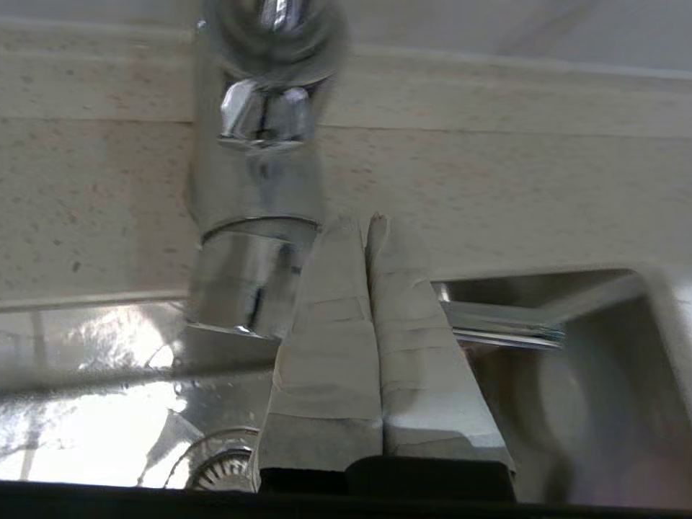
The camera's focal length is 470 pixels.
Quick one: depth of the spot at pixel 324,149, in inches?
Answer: Maybe 9.9 inches.
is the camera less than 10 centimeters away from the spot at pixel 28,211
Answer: no
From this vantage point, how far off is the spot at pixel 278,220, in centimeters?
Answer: Roughly 14.5 centimeters.
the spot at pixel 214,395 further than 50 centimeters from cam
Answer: no
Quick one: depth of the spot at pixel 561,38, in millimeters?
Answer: It's about 246 millimeters away.
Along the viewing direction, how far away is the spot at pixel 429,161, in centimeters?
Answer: The camera is 27.0 centimeters from the spot at pixel 429,161.
